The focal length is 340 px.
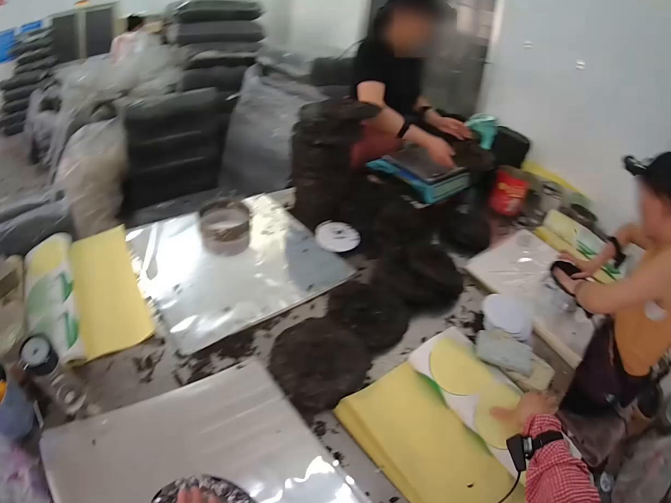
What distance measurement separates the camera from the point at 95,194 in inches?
60.31

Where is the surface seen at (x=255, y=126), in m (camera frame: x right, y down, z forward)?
(-0.529, -0.845, 2.110)

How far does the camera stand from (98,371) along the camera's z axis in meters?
0.54

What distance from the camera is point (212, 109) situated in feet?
7.27

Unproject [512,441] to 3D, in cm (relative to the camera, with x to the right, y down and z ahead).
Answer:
(31.9, 33.2, 46.0)

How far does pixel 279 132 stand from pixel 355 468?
6.256 feet

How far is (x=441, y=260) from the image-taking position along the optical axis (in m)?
0.94

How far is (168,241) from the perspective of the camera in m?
0.92

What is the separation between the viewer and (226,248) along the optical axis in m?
0.93

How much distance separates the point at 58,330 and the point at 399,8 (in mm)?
1699

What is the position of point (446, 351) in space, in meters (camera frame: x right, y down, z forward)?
(0.250, 0.222, 0.697)

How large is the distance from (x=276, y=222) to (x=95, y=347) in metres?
0.66

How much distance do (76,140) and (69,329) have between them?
5.376ft

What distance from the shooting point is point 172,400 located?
53.9cm

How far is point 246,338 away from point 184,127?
2072 millimetres

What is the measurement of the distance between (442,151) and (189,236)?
2.943 feet

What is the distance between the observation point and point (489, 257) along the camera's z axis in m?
1.08

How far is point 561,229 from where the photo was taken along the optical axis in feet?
4.19
